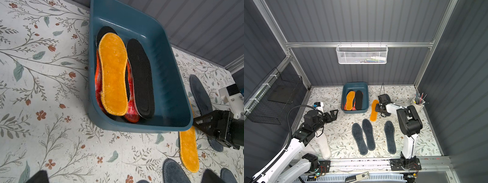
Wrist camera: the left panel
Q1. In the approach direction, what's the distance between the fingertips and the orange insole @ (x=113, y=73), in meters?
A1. 0.261 m in the pointing direction.

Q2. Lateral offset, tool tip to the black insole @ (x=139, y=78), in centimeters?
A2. Roughly 4.0 cm right for the black insole @ (x=139, y=78).

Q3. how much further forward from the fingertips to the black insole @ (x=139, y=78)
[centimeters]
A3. Roughly 30.3 cm ahead of the tips.

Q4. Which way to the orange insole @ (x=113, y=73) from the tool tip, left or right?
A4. Left, no doubt.

